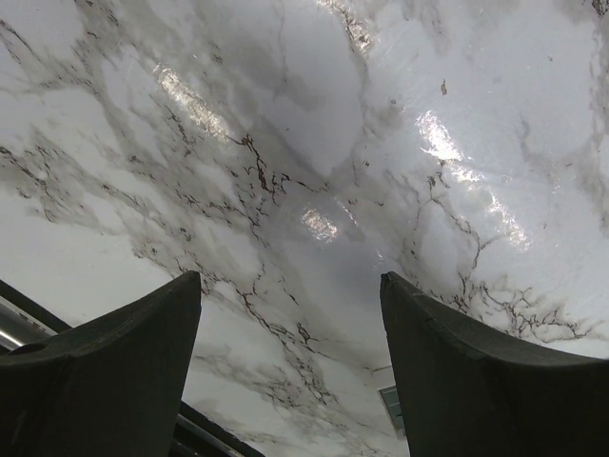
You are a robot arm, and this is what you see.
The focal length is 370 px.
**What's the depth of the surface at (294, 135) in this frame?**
17.1 cm

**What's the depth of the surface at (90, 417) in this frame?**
7.3 cm

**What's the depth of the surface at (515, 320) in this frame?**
21.7 cm

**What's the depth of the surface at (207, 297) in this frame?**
21.1 cm

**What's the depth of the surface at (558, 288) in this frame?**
20.7 cm

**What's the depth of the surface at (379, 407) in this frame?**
25.0 cm

